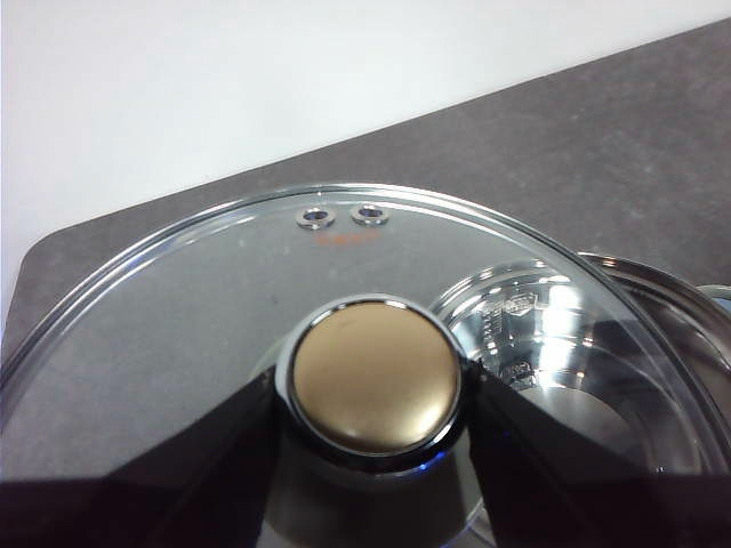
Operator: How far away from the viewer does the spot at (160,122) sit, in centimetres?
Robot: 73.6 cm.
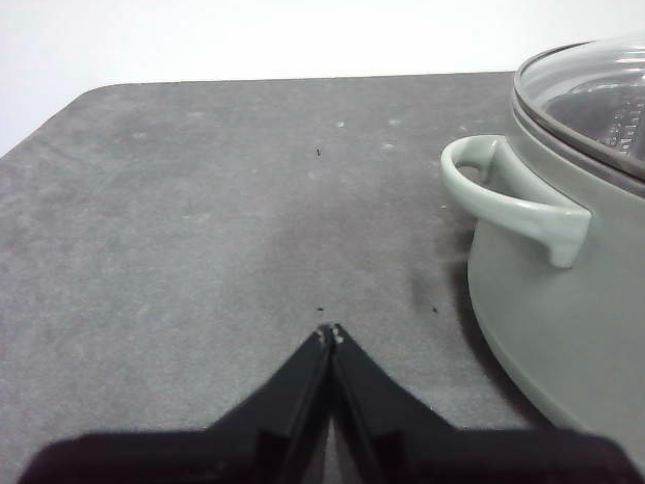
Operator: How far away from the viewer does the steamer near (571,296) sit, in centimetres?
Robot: 17.9 cm.
